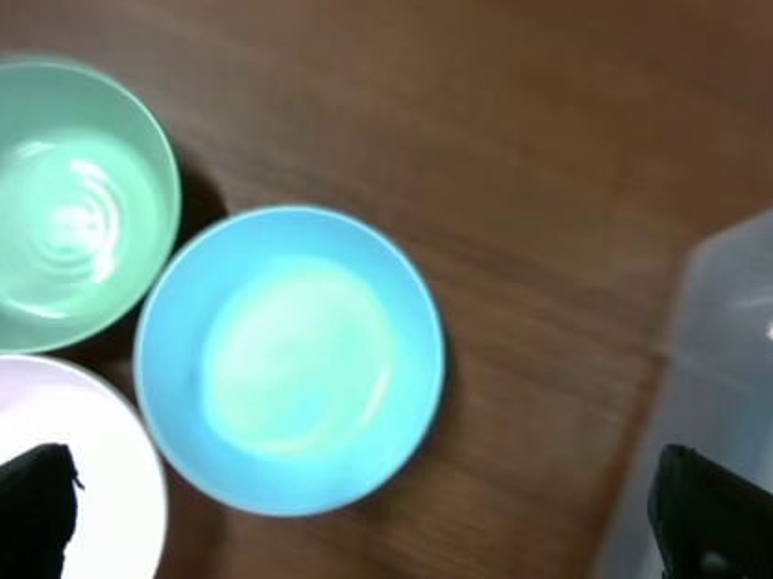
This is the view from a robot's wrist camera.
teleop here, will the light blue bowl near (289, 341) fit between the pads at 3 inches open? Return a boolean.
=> false
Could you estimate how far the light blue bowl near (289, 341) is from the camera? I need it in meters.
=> About 0.281 meters from the camera.
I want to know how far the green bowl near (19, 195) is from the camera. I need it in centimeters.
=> Approximately 28.0 centimeters.
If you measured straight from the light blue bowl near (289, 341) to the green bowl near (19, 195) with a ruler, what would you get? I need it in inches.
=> Around 5.7 inches, point to point.
